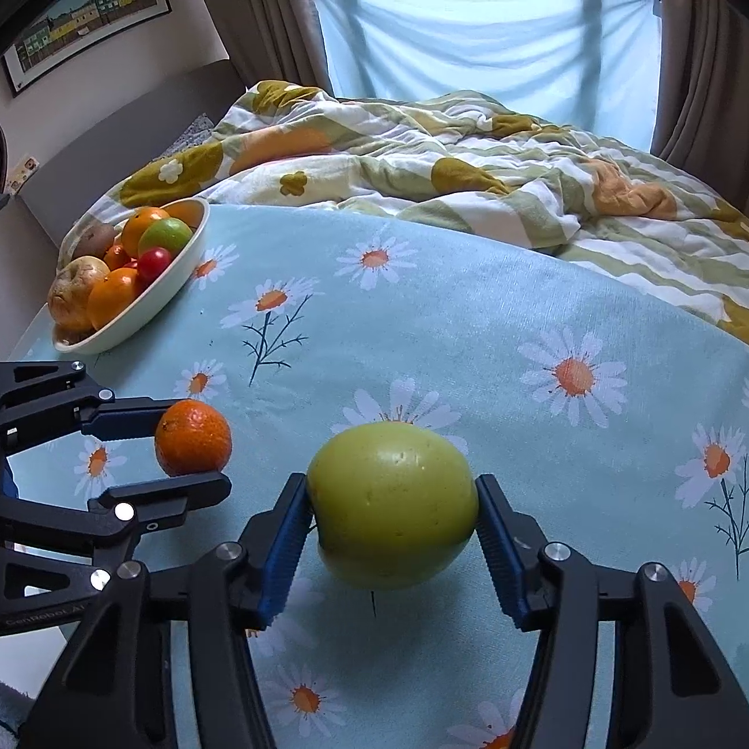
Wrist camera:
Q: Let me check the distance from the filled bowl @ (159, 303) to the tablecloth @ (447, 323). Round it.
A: 8 in.
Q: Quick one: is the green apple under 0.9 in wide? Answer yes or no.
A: No.
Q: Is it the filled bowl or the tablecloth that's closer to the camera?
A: The tablecloth.
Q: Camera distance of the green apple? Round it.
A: 3 in.
